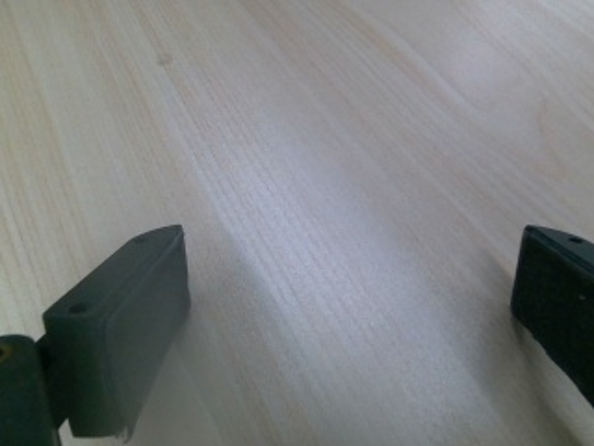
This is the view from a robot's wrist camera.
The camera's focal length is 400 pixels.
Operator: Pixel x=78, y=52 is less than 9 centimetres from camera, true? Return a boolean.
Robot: false
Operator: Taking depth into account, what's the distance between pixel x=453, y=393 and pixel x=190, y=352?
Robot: 6.3 centimetres
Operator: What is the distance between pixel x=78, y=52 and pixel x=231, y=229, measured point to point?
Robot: 9.8 centimetres
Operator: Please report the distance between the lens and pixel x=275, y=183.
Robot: 12.1 centimetres
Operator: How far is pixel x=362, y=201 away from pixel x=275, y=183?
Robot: 2.6 centimetres
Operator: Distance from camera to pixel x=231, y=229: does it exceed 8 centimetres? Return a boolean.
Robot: true
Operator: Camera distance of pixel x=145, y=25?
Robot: 16.0 centimetres
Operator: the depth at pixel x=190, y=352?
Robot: 9.8 centimetres
